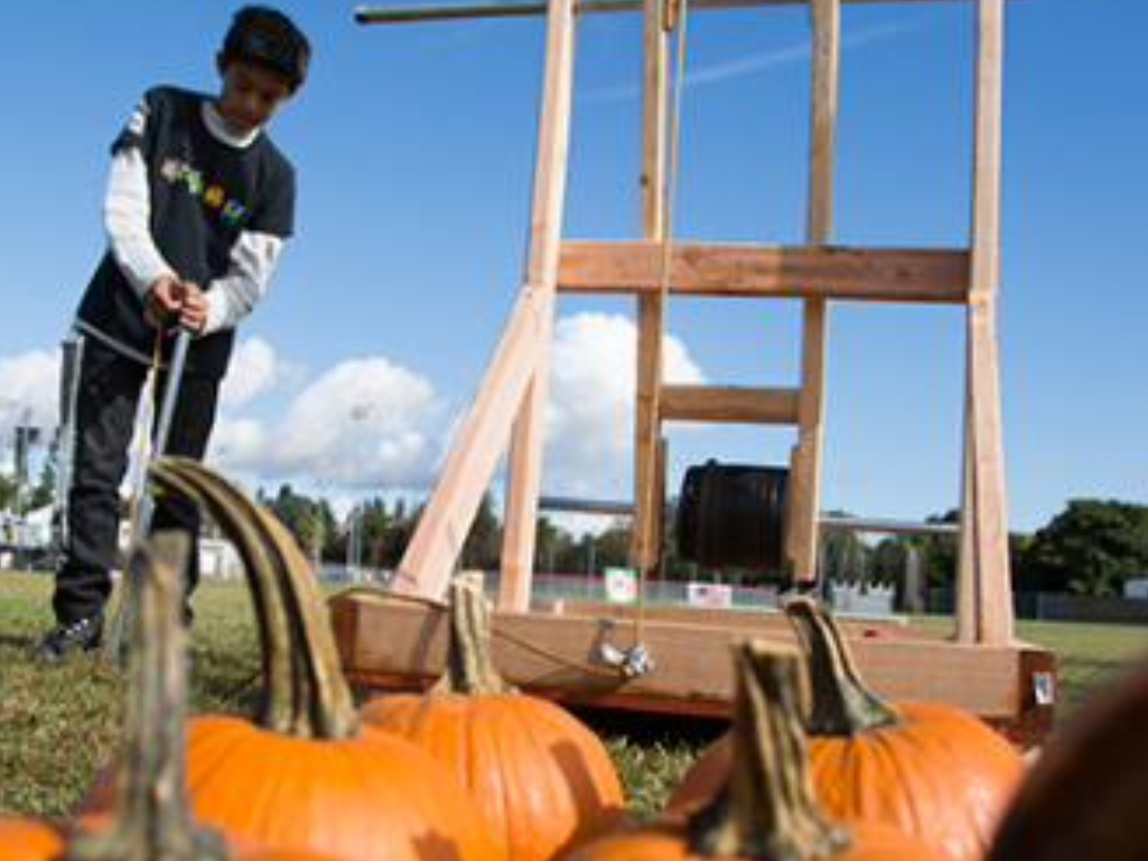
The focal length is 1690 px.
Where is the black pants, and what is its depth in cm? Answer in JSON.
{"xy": [110, 470], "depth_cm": 412.5}
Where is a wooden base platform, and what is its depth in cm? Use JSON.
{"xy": [687, 656], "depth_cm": 308.7}
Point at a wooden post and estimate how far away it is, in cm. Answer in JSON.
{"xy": [978, 334], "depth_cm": 333.9}
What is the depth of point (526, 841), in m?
1.930
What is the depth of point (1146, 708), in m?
0.965
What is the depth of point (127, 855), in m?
1.226
